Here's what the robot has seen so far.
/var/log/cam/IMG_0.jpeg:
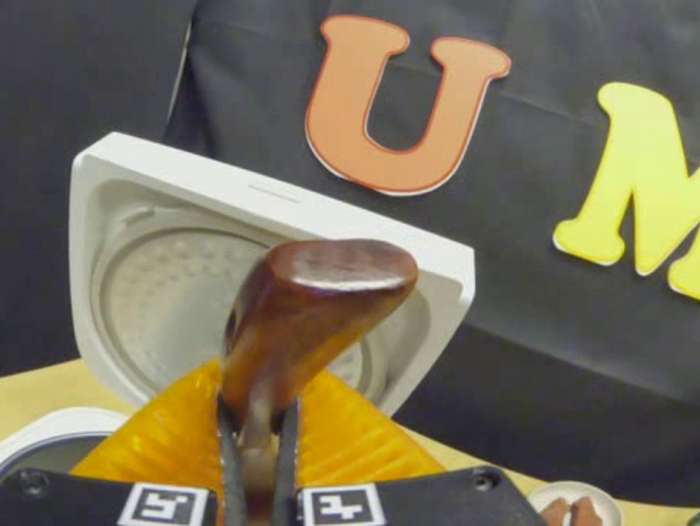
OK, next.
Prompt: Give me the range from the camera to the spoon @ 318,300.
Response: approx. 8.2cm

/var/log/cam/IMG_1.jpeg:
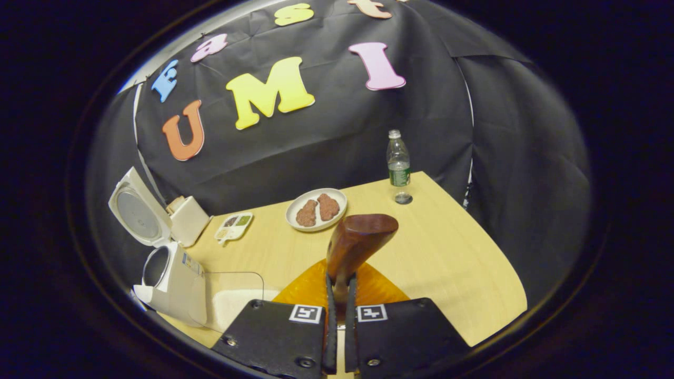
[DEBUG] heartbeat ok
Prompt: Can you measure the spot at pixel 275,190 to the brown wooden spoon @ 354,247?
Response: approx. 70.1cm

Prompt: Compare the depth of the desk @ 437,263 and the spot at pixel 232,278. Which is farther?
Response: the spot at pixel 232,278

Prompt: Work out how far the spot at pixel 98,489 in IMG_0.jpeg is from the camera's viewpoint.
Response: approx. 6.7cm

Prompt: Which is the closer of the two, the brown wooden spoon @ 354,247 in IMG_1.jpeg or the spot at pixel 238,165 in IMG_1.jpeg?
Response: the brown wooden spoon @ 354,247 in IMG_1.jpeg

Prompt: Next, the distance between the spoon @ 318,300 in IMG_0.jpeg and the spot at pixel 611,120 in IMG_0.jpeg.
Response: approx. 72.0cm

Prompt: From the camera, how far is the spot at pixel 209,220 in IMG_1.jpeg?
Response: approx. 64.0cm

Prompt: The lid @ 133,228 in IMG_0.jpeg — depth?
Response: approx. 22.7cm

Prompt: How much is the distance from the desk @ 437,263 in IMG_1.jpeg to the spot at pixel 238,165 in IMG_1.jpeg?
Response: approx. 79.9cm

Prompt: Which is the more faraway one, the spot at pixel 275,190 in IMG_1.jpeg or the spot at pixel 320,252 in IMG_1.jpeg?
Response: the spot at pixel 275,190 in IMG_1.jpeg

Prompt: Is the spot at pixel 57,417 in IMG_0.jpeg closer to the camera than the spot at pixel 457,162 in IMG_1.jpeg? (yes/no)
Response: yes

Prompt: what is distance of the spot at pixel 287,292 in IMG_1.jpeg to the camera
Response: approx. 8.3cm

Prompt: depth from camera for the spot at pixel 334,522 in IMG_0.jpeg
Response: approx. 6.9cm

